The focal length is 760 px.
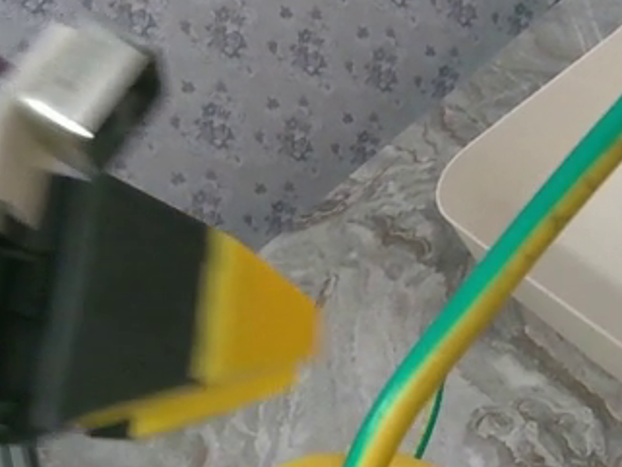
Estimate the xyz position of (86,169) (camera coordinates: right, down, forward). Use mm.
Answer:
(-72, -21, 246)

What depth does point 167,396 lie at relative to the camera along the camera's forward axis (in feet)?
0.551

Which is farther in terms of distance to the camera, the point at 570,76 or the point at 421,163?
the point at 421,163

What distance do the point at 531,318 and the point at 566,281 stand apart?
33 mm

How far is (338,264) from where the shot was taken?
62.9 cm

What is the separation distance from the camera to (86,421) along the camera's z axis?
0.536 feet

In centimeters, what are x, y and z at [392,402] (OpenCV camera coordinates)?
(0.7, 1.4, 6.2)

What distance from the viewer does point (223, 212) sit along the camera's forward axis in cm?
74.8

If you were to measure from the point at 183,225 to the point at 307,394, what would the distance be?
0.383 metres

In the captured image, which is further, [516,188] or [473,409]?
[516,188]

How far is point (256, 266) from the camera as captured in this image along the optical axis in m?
0.182

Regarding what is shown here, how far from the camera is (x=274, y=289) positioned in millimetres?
185

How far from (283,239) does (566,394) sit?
32.1cm

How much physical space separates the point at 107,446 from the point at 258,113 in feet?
1.069

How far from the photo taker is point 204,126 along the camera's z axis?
2.316 ft

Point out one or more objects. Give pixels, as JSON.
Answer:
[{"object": "yellow-and-green striped cable", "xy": [526, 227]}]

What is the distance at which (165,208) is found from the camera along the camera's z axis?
17.7 cm

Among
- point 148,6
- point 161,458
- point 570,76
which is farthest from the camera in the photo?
point 148,6
